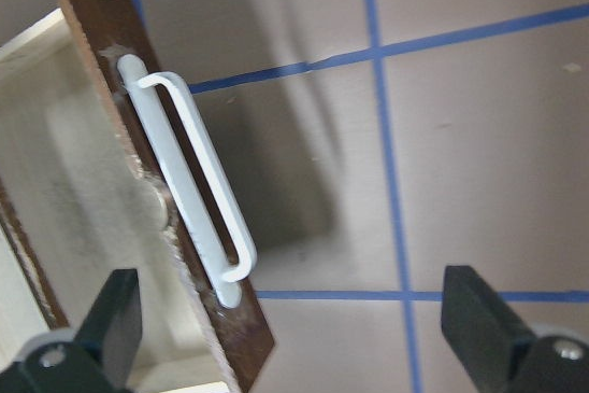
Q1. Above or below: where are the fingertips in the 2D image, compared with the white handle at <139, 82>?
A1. below

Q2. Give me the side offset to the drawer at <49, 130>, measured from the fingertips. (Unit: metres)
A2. left by 0.196 m

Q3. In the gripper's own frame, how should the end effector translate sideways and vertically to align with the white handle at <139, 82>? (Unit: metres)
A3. left by 0.097 m, up by 0.048 m

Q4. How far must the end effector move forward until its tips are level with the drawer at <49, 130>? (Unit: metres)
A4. 0.282 m

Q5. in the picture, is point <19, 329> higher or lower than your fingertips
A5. lower

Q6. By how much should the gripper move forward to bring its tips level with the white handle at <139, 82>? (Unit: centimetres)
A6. 20.6 cm

